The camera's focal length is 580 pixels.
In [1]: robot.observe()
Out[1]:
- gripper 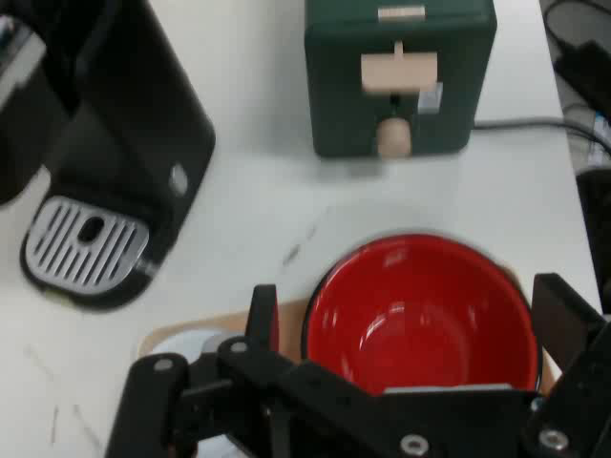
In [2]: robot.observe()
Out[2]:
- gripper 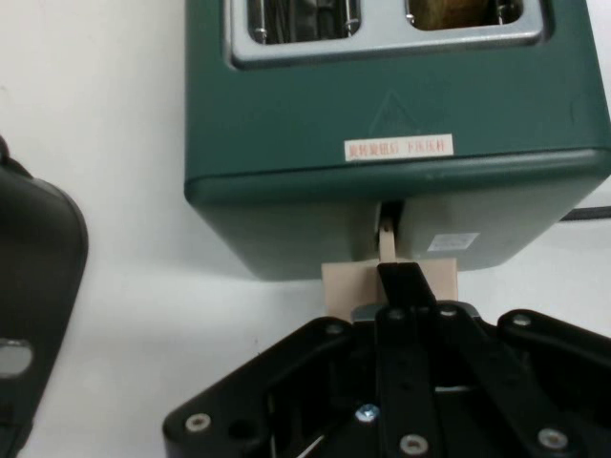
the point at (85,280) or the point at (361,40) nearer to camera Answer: The point at (361,40)
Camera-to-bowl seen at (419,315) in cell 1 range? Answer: 429mm
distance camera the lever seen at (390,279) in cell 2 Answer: 181mm
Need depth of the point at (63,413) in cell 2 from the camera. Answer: 301mm
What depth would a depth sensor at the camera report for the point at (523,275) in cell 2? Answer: 298mm
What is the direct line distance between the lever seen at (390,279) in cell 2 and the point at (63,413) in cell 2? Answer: 210mm
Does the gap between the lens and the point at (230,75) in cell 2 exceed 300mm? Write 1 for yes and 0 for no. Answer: 0
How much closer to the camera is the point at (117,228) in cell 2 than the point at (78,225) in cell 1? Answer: 152mm
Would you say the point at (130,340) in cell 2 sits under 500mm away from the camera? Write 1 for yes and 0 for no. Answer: 1
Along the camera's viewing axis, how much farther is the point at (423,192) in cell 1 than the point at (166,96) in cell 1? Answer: 67mm
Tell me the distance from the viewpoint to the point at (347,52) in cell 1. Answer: 382mm
